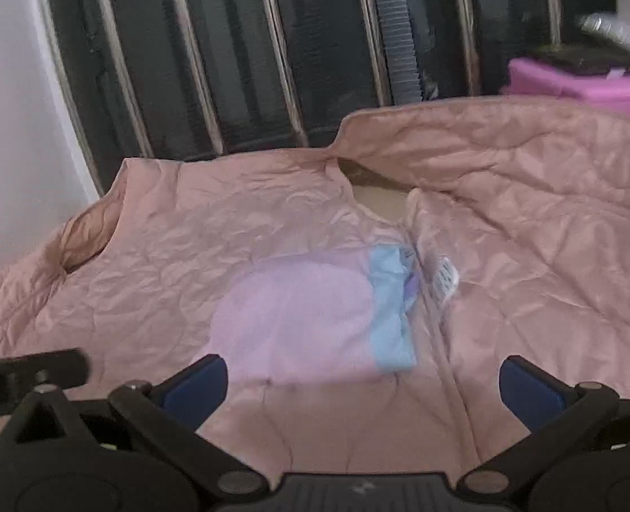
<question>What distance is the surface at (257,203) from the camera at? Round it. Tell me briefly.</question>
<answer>The range from the camera to the surface at (257,203) is 0.56 m.</answer>
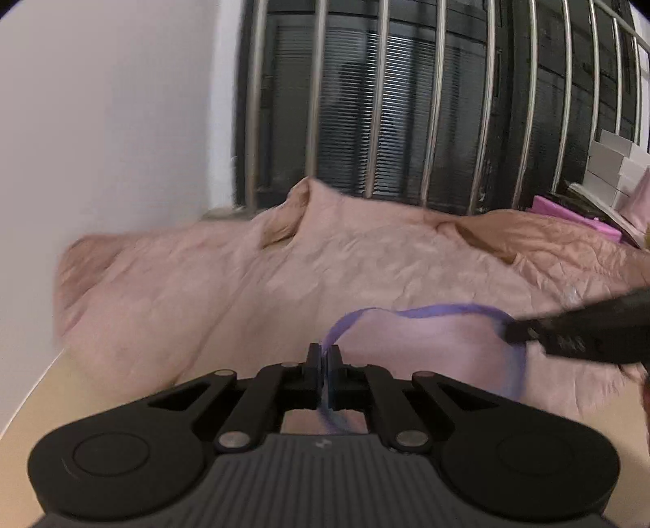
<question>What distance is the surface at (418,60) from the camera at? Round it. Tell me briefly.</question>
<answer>The range from the camera to the surface at (418,60) is 0.54 m.</answer>
